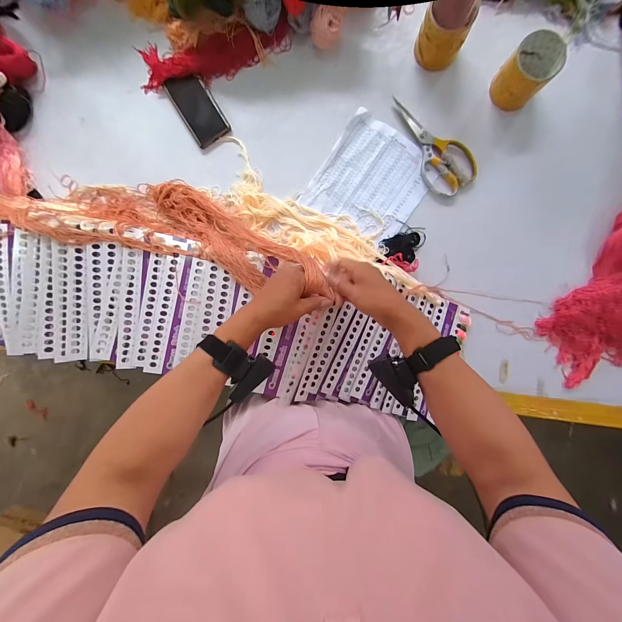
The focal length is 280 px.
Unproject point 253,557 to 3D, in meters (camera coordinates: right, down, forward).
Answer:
(-0.034, 0.146, 0.164)

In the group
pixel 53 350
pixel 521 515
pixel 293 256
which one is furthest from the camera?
pixel 53 350

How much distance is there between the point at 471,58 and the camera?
544mm

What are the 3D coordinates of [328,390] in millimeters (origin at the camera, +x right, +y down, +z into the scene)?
(31, 140, 486)

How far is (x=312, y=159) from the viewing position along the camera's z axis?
0.602m

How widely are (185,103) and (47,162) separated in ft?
1.068

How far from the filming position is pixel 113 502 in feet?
0.785

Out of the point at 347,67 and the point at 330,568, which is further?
the point at 347,67

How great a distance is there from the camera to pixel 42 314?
47.3 centimetres

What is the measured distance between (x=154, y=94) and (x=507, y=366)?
3.028 feet

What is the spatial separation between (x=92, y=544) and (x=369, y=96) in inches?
29.13

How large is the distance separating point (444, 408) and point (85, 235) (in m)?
0.615

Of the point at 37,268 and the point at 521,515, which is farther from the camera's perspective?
the point at 37,268

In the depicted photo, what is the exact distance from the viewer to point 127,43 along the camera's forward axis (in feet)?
1.866

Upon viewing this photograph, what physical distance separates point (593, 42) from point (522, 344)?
23.65 inches

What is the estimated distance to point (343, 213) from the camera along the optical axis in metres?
0.574

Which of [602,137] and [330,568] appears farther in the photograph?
[602,137]

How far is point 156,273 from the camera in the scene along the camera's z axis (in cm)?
50.1

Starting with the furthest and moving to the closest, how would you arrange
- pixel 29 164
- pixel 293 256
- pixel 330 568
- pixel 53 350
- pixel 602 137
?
pixel 29 164, pixel 602 137, pixel 53 350, pixel 293 256, pixel 330 568

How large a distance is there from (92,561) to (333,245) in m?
0.513

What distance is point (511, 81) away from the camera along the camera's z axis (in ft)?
1.642

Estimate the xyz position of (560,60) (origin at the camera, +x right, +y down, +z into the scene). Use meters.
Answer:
(0.432, -0.434, 0.482)

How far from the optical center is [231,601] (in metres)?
0.143
